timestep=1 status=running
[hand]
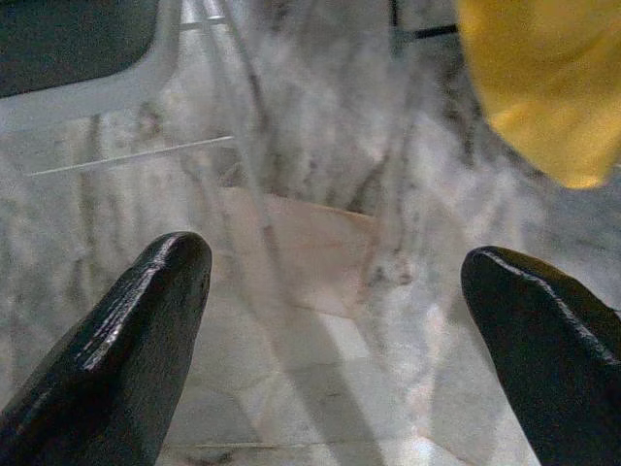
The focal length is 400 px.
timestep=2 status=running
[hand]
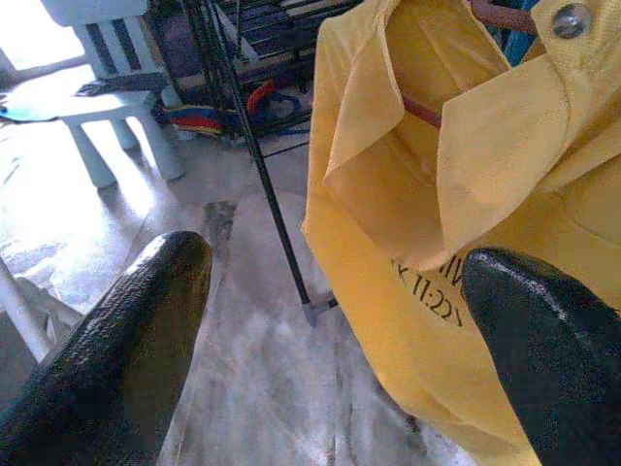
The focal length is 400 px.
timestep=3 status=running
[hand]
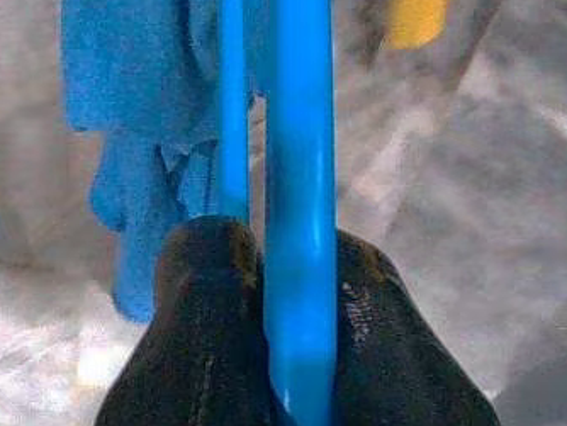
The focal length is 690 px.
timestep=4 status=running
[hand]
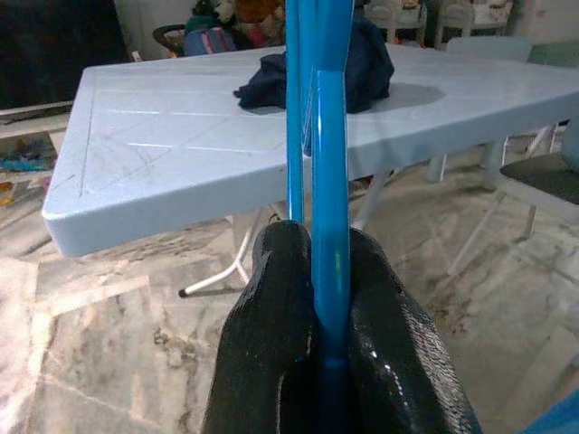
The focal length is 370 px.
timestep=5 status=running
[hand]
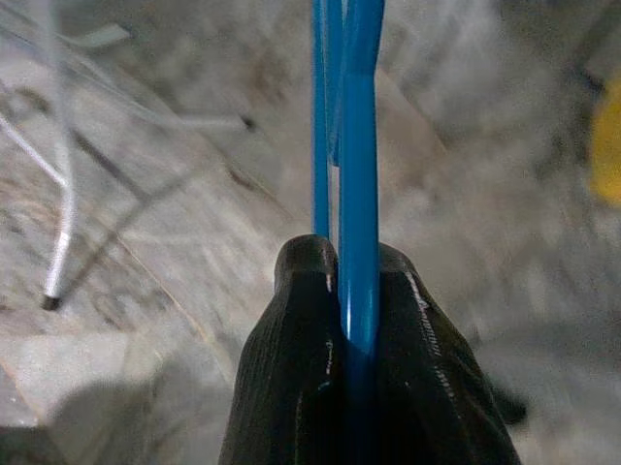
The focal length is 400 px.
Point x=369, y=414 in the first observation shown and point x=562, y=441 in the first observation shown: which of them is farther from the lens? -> Point x=369, y=414 in the first observation shown.
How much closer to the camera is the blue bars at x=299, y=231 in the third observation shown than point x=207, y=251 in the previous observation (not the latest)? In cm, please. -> 131.7 centimetres.
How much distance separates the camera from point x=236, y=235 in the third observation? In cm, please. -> 8.4 centimetres.
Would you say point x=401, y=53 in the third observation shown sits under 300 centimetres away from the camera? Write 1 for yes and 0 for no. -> 1
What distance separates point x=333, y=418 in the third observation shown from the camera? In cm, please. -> 6.3 centimetres.
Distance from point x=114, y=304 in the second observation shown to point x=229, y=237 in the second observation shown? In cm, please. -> 107.1 centimetres.
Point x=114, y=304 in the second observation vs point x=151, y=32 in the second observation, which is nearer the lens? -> Point x=114, y=304 in the second observation.
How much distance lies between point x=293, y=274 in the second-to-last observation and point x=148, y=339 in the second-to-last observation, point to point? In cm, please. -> 112.4 centimetres.
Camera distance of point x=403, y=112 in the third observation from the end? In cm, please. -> 110.7 centimetres.
